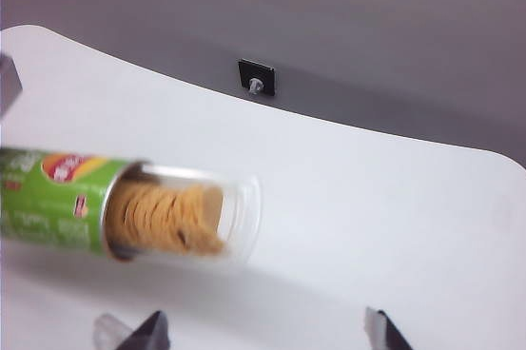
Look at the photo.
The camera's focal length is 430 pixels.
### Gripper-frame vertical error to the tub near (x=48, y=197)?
Down by 8.3 cm

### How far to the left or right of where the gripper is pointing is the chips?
Left by 8.0 cm

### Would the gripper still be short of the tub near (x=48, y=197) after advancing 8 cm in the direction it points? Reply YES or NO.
YES

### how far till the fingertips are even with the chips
Around 13.7 cm

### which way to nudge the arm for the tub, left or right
Left

